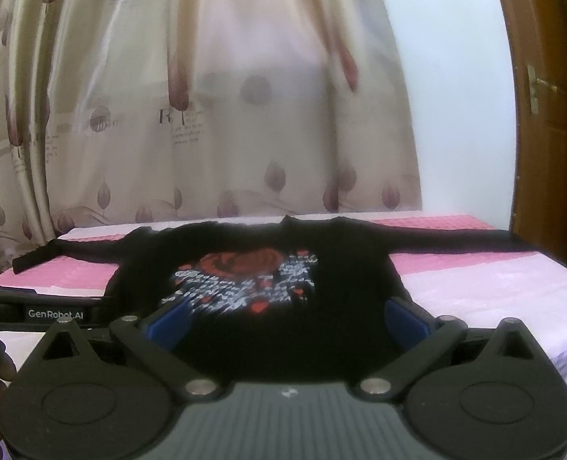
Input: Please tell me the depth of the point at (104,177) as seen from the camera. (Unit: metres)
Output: 0.735
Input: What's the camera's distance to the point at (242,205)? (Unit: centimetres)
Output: 78.6
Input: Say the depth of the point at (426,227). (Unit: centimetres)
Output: 64.1
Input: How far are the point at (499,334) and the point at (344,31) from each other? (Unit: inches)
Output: 29.7
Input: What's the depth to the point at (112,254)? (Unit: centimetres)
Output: 56.1
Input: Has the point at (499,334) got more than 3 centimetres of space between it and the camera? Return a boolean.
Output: true
